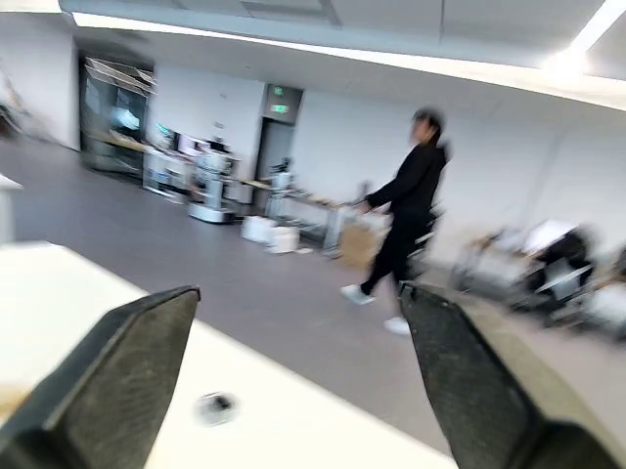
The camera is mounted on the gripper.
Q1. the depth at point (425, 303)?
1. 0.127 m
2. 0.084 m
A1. 2

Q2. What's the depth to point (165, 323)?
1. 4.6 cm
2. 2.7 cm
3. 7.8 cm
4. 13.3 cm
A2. 3

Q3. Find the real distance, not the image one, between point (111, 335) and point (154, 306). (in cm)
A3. 1.2 cm

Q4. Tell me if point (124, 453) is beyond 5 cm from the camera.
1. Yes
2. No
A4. 1

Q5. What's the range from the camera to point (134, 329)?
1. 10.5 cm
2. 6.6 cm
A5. 2

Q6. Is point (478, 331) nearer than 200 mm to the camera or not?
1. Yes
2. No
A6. 1

